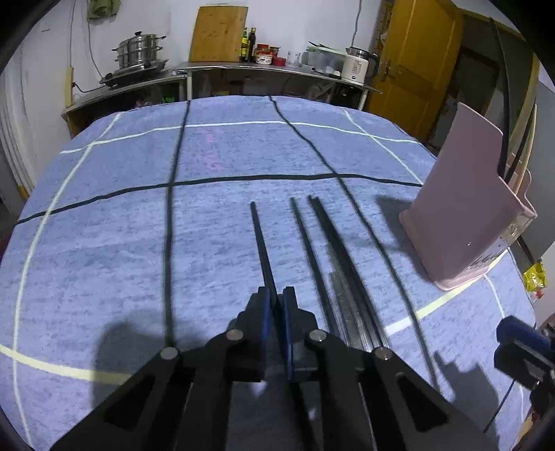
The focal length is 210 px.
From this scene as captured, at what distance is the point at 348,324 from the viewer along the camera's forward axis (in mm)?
120

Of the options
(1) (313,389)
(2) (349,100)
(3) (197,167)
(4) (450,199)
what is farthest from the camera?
(2) (349,100)

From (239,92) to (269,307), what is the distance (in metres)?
1.431

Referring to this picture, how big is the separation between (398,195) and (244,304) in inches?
8.41

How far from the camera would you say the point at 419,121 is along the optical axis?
51.51 inches

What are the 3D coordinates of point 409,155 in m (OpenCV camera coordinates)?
(0.255, -0.157, 0.322)

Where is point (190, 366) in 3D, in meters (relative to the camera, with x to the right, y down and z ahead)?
(-0.030, 0.046, 0.062)

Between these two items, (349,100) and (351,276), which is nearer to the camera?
(351,276)

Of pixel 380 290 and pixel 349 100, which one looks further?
pixel 349 100

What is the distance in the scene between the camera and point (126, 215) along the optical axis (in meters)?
0.147

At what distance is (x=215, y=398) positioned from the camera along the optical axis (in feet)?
0.155

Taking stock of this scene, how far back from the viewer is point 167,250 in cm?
13.5

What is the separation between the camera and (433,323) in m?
0.123

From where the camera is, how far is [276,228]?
16.2cm

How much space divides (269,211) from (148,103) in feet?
3.661

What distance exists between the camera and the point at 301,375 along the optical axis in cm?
6.5

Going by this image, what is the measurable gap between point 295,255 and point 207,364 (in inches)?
3.95
